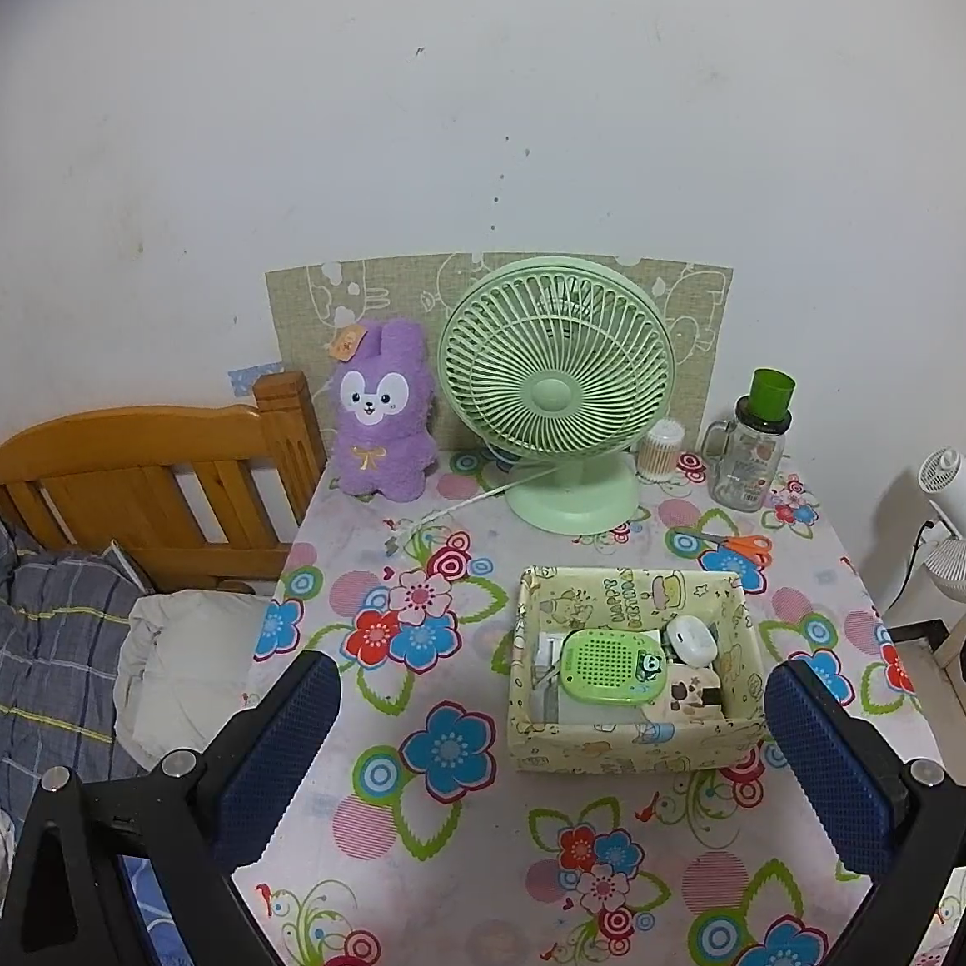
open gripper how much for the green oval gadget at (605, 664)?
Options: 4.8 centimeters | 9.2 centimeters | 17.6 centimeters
9.2 centimeters
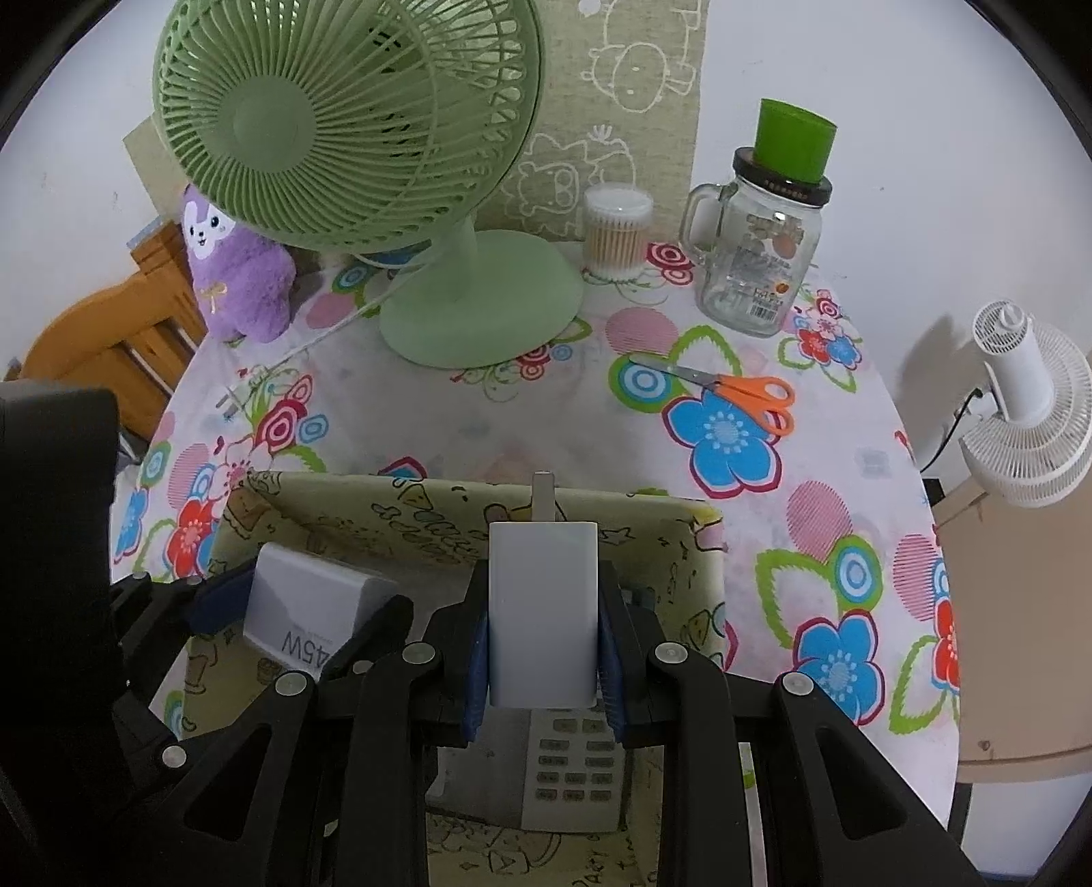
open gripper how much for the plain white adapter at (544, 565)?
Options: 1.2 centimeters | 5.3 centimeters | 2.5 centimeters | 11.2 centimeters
2.5 centimeters
